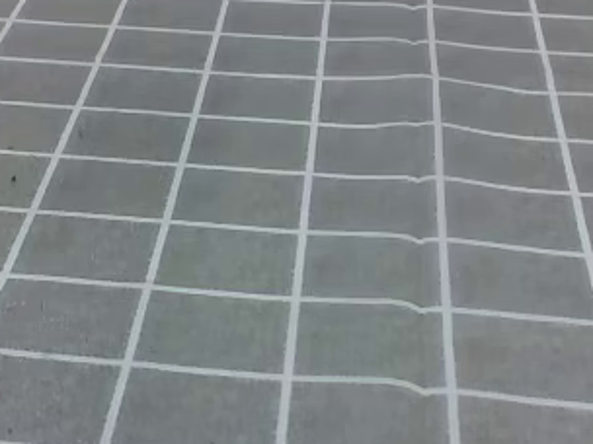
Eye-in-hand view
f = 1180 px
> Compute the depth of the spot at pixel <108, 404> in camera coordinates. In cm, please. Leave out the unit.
33.3
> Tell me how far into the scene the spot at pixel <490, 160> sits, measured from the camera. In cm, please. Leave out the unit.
46.0
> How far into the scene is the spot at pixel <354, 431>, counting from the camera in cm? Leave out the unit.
33.0
